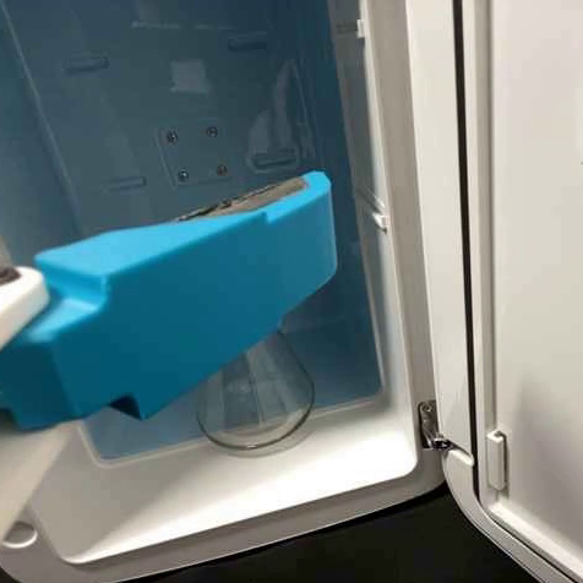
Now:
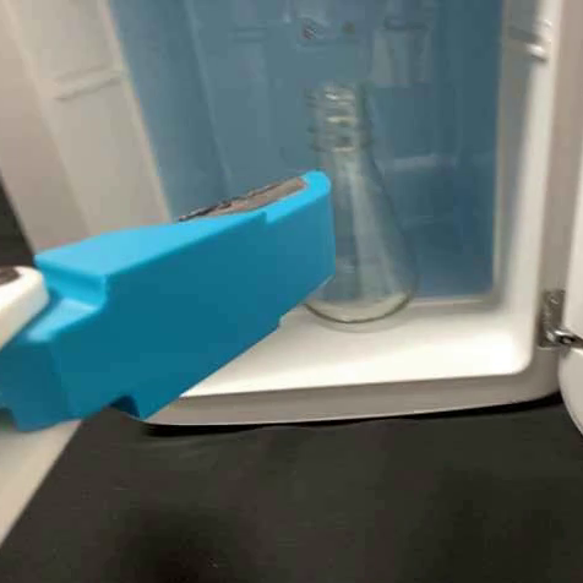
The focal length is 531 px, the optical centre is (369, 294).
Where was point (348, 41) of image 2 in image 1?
[222, 181]
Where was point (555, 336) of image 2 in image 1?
[433, 442]
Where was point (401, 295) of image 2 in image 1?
[299, 411]
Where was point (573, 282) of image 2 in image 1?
[439, 396]
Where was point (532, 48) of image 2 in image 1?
[376, 218]
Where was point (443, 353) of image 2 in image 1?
[344, 463]
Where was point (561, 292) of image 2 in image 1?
[432, 401]
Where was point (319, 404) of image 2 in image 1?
[233, 538]
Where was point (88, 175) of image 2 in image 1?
out of view
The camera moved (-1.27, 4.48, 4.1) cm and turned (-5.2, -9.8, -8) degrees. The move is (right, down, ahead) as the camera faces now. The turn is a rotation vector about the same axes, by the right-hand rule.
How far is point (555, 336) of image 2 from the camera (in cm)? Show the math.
Same point in image 1: (433, 442)
Lens distortion: small
With the camera's turn undone = (433, 442) rotated by (5.2, 9.8, 8) degrees = (507, 409)
Disparity in y = 409 − 336 = 73 px
Pixels from centre = 409 − 294 = 115 px
Depth = (focal length × move down − pixels from centre × move ahead) ÷ disparity = (531 × 4.48 − 115 × 4.1) ÷ 73 = (2378.88 − 471.5) ÷ 73 = 1907.38 ÷ 73 = 26.1 cm
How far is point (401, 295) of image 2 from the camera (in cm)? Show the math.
Same point in image 1: (299, 411)
Lens distortion: small
With the camera's turn undone = (299, 411) rotated by (5.2, 9.8, 8) degrees = (378, 356)
Disparity in y = 356 − 295 = 61 px
Pixels from centre = 356 − 294 = 62 px
Depth = (focal length × move down − pixels from centre × move ahead) ÷ disparity = (531 × 4.48 − 62 × 4.1) ÷ 61 = (2378.88 − 254.2) ÷ 61 = 2124.68 ÷ 61 = 34.8 cm
